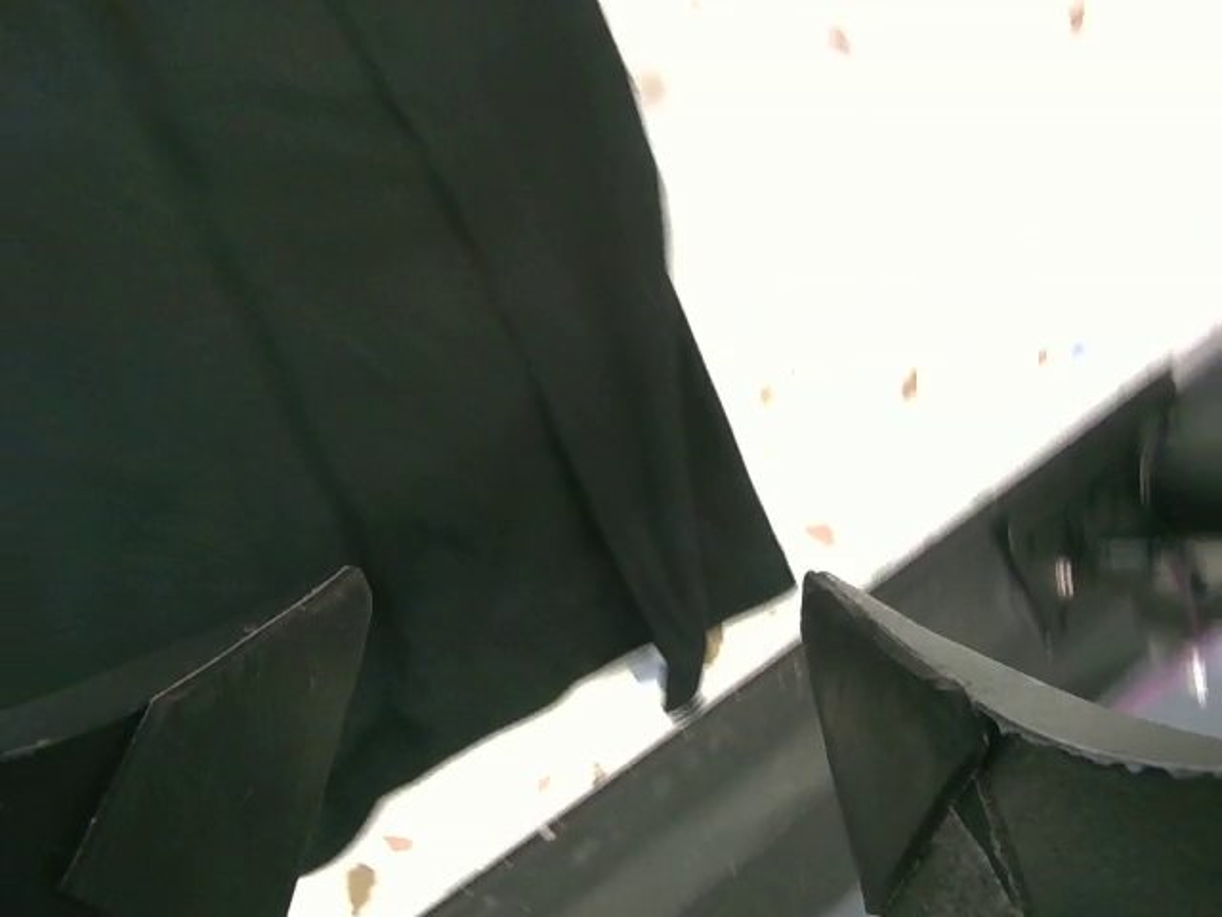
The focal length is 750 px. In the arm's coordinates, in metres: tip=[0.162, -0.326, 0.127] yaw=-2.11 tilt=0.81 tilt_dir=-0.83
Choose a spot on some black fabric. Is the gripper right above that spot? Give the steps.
Black fabric: at (340, 306)
Going straight down, the gripper lands at: (497, 510)
Gap right in the picture: about -0.051 m
Gap up in the picture: about 0.069 m
Picture right, in the arm's axes = (cos(yaw), sin(yaw)) = (cos(-2.11), sin(-2.11)) = (-0.513, -0.858)
Picture up, in the arm's axes = (-sin(yaw), cos(yaw)) = (0.858, -0.513)
Move = gap right * picture right + gap up * picture up = -0.051 * (-0.513, -0.858) + 0.069 * (0.858, -0.513) = (0.085, 0.008) m
Target = tip + move = (0.162, -0.326) + (0.085, 0.008) = (0.247, -0.318) m
Length of the move = sqrt(0.085^2 + 0.008^2) = 0.085 m
Lined up (within 0.02 m)? 0.085 >= 0.02, so no
